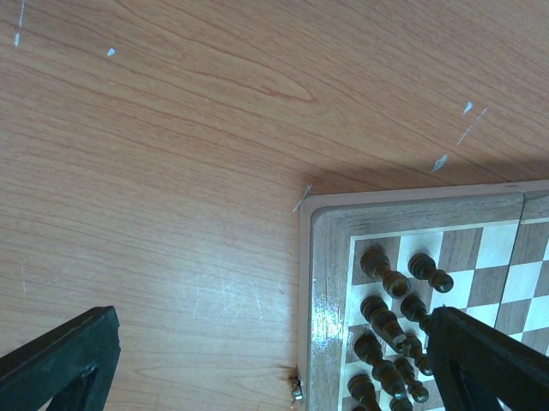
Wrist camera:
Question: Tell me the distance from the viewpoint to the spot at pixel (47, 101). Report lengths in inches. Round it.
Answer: 6 in

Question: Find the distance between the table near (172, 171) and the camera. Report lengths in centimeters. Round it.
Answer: 19 cm

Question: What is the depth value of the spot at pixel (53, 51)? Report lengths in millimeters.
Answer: 159 mm

